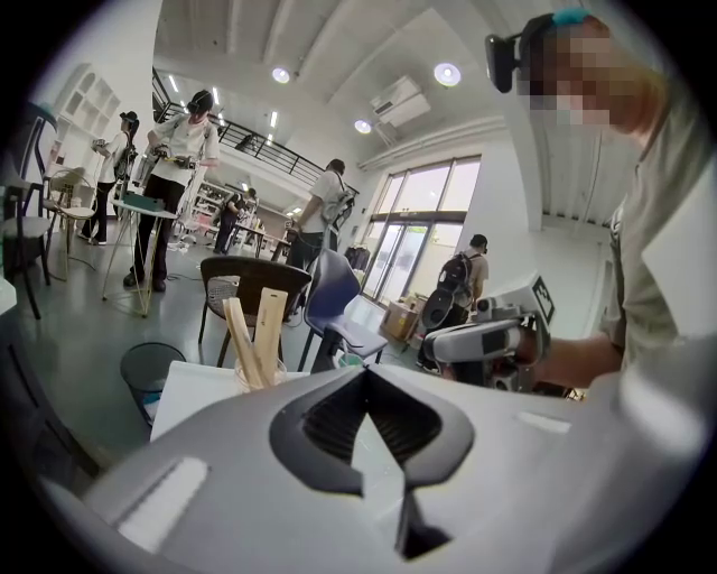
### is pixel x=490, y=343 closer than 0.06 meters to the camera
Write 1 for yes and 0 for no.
0

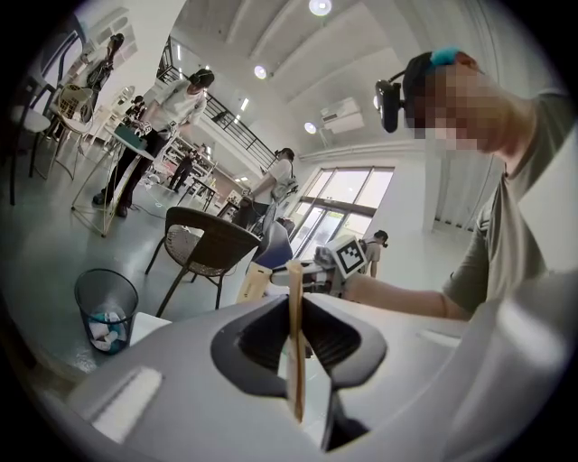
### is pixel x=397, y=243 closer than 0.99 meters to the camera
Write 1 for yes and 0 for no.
0

